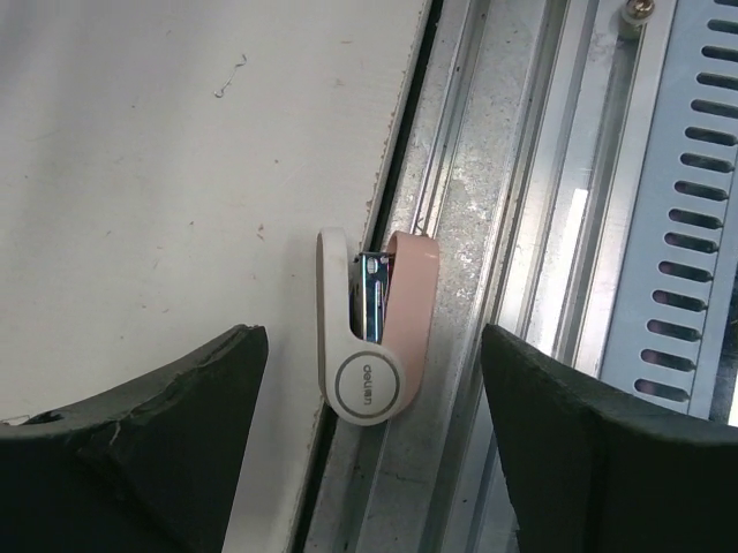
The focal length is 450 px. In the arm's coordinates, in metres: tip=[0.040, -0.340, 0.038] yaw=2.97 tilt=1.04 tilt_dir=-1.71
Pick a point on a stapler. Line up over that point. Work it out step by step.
Stapler: pixel (406, 311)
Going straight down, the gripper lands at: (369, 335)
Error right in the image ≈ 0.012 m
Error up in the image ≈ 0.008 m
Image right, in the arm's axes = (cos(yaw), sin(yaw)) = (cos(2.97), sin(2.97)) = (-0.985, 0.171)
Image up, in the arm's axes = (-sin(yaw), cos(yaw)) = (-0.171, -0.985)
Move = error right × image right + error up × image up = 0.012 × (-0.985, 0.171) + 0.008 × (-0.171, -0.985) = (-0.013, -0.006) m
Goal = tip + move = (0.040, -0.340) + (-0.013, -0.006) = (0.027, -0.346) m
Distance to move = √((-0.013)² + (-0.006)²) = 0.014 m
Lined up before the move (within 0.02 m)? 0.014 < 0.02, so yes
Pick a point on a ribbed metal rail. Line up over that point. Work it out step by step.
Ribbed metal rail: pixel (519, 173)
Going straight down, the gripper lands at: (369, 335)
Error right in the image ≈ 0.056 m
Error up in the image ≈ 0.063 m
Image right, in the arm's axes = (cos(yaw), sin(yaw)) = (cos(2.97), sin(2.97)) = (-0.985, 0.171)
Image up, in the arm's axes = (-sin(yaw), cos(yaw)) = (-0.171, -0.985)
Move = error right × image right + error up × image up = 0.056 × (-0.985, 0.171) + 0.063 × (-0.171, -0.985) = (-0.066, -0.052) m
Goal = tip + move = (0.040, -0.340) + (-0.066, -0.052) = (-0.026, -0.392) m
Distance to move = √((-0.066)² + (-0.052)²) = 0.084 m
Lined up before the move (within 0.02 m)? 0.084 ≥ 0.02, so no
